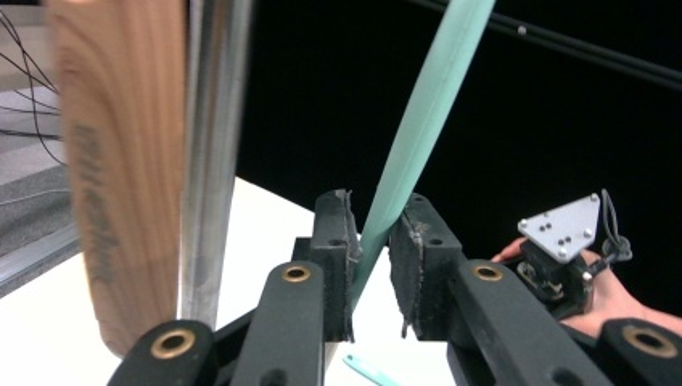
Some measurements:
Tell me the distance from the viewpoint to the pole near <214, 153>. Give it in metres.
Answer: 0.119
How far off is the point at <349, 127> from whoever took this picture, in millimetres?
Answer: 1240
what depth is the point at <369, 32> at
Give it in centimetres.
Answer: 108.7
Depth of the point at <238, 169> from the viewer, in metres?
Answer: 1.492
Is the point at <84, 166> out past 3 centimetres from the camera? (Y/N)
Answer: Y
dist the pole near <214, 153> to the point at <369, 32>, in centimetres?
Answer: 109.1
